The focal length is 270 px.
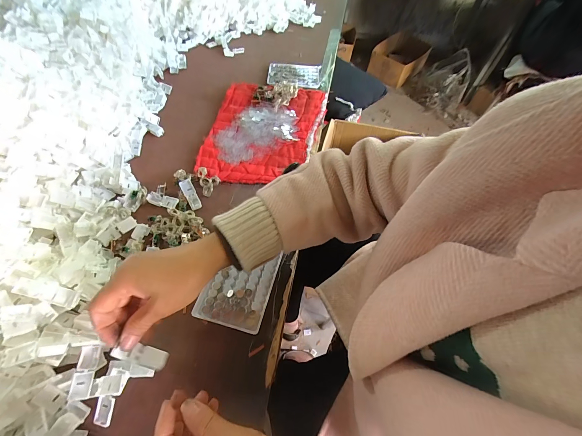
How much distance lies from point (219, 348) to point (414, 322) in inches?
9.91

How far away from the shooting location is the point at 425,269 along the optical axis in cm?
20.8

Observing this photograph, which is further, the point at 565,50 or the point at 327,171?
the point at 565,50

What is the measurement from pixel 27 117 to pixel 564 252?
65.1 cm

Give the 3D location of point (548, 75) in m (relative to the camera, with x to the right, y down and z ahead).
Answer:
(1.239, -0.684, 1.301)

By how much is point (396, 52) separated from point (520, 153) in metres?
2.472

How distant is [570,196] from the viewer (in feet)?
0.556

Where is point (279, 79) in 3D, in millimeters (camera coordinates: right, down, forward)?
(-29, -343, 671)

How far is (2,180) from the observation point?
37.0 cm

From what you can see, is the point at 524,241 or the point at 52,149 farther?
the point at 52,149

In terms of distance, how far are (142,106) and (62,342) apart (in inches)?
18.19

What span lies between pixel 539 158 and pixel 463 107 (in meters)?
2.138

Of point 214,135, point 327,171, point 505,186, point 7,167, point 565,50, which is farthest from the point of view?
point 565,50

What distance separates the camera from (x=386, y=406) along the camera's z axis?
0.797 feet

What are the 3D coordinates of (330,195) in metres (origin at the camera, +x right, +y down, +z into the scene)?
(0.046, -0.026, 0.315)

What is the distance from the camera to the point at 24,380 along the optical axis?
29.2cm

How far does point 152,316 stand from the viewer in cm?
26.3

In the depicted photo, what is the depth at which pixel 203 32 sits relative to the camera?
0.787 meters

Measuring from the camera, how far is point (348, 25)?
2.002 meters

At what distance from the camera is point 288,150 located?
547mm

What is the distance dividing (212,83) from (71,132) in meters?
0.352

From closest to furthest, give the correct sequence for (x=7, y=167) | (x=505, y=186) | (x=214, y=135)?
1. (x=505, y=186)
2. (x=7, y=167)
3. (x=214, y=135)

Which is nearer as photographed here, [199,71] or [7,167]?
[7,167]
